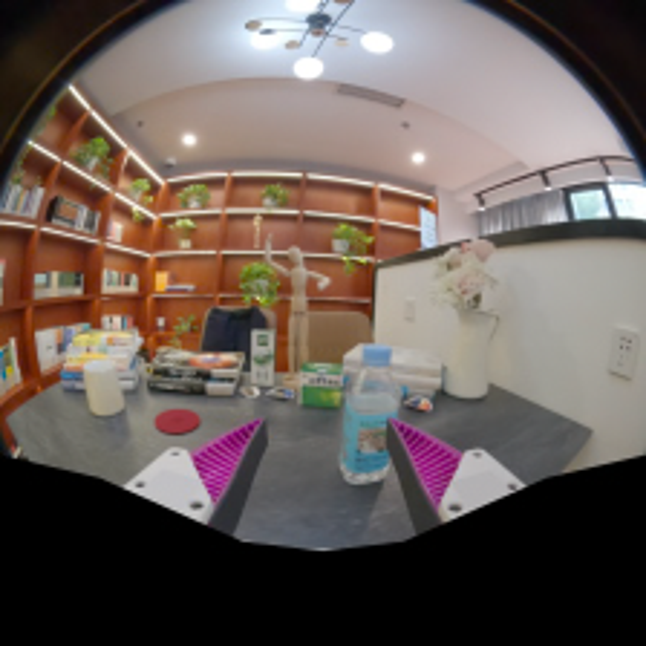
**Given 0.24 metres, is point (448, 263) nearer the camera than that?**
No

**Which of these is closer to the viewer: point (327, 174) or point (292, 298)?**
Point (292, 298)

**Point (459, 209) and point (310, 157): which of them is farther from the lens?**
Point (459, 209)

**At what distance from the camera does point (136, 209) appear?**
~1.65 metres

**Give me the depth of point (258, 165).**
~2.19 metres

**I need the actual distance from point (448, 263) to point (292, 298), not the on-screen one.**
~0.39 metres

